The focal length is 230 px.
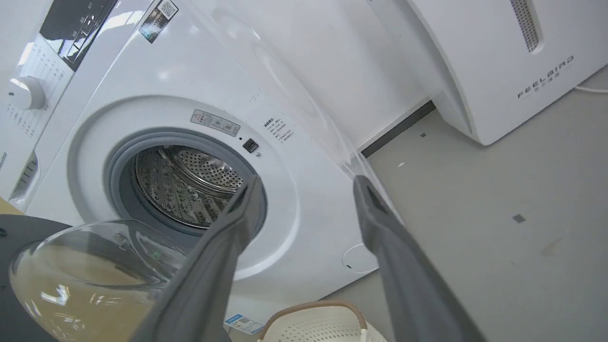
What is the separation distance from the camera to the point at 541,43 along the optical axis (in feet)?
1.59

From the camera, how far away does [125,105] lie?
1.296 ft

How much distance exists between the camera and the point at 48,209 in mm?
497

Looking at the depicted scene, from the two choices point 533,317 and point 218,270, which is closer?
point 218,270

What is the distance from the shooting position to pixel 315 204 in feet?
1.61

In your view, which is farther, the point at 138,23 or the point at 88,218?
the point at 88,218

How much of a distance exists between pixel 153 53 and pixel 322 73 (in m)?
0.61

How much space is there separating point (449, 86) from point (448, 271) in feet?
1.46

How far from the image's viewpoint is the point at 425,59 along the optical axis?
1.820ft

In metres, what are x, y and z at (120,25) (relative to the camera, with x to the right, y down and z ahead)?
(-0.264, -0.206, 0.326)

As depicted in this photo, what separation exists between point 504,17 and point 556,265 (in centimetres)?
48.6

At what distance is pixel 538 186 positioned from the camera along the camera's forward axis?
49.4 centimetres

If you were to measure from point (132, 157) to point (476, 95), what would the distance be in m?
0.77

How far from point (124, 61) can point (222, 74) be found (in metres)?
0.15

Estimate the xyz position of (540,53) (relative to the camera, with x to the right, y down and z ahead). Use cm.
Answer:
(53.0, -25.7, 49.5)

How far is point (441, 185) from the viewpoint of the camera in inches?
26.79

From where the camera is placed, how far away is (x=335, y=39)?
791 millimetres

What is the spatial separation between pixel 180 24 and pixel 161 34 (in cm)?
3.3

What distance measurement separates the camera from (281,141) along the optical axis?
41.7 cm

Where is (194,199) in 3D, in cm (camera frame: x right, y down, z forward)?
(-39.6, 11.4, 84.7)

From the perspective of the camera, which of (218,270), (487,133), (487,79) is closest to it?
(218,270)

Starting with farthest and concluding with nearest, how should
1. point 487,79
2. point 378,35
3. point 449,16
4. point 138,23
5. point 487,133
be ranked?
point 378,35
point 487,133
point 487,79
point 449,16
point 138,23

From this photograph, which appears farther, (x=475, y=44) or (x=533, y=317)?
(x=475, y=44)
